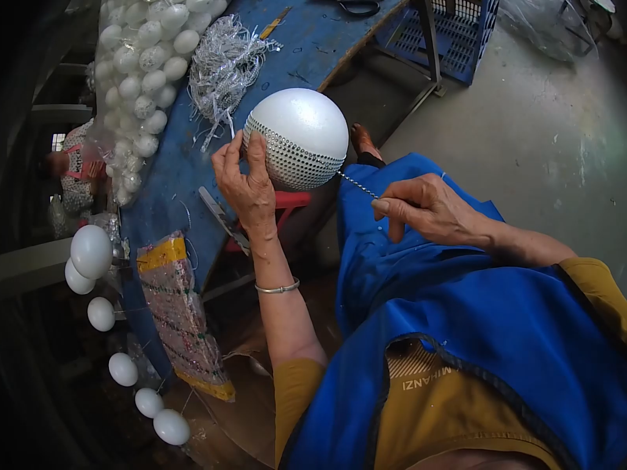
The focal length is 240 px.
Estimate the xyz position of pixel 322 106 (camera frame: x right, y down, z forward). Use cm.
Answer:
(0.8, -15.7, 26.5)

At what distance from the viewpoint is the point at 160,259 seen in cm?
59.4

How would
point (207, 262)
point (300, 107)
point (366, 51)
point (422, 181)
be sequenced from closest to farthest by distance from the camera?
point (422, 181)
point (300, 107)
point (207, 262)
point (366, 51)

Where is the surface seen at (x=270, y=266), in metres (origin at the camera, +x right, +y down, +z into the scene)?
(-0.055, 0.040, 0.306)

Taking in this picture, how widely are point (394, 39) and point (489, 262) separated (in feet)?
3.830

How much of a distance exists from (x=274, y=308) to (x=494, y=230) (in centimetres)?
28.2

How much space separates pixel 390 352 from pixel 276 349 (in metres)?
0.168

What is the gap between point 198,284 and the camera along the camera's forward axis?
1.987 feet

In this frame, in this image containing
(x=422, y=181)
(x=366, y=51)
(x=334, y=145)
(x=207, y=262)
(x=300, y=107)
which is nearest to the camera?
(x=422, y=181)

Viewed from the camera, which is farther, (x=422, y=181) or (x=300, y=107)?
(x=300, y=107)

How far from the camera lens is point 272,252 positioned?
301mm

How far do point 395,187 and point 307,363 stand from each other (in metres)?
0.235

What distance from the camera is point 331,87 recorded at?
3.747 ft

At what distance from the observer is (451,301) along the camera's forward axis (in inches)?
7.69

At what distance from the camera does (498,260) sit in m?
0.234

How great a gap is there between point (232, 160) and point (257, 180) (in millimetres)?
46

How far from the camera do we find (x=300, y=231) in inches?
46.08

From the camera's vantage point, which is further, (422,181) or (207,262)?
(207,262)

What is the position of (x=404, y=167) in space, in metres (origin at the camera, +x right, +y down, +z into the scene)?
(0.203, -0.154, 0.500)

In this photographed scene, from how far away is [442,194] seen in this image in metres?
0.200

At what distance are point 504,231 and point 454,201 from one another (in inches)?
2.80

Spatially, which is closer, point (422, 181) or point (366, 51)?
point (422, 181)

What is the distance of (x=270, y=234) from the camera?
29.7cm
